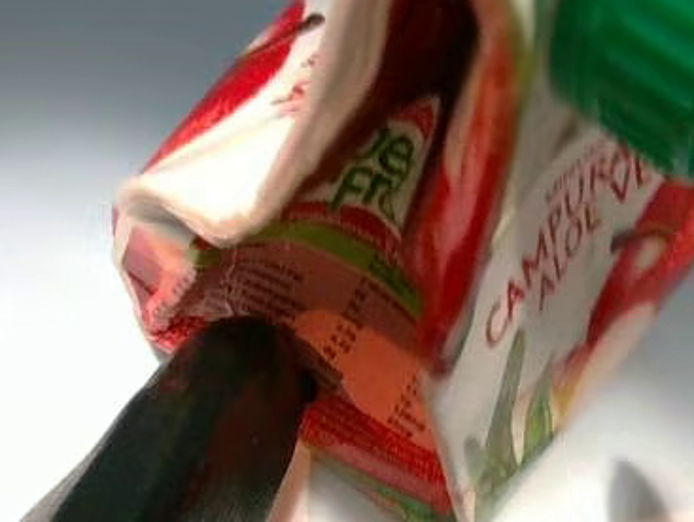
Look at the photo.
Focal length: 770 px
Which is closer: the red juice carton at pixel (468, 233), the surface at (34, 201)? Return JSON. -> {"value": "red juice carton at pixel (468, 233)"}
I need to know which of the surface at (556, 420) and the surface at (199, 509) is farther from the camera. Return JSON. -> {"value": "surface at (556, 420)"}
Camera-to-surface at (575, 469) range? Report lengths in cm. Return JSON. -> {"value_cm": 12.7}
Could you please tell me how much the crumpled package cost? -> I'm sorry, but the photo doesn't show what it cost, so I can't tell.
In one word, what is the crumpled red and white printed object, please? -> Carton
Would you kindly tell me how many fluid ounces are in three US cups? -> Three US cups are equal to 24 US fluid ounces.
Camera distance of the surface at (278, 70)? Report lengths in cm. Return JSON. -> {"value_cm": 8.7}
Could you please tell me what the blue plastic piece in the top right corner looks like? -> It's actually green, with a ridged side.
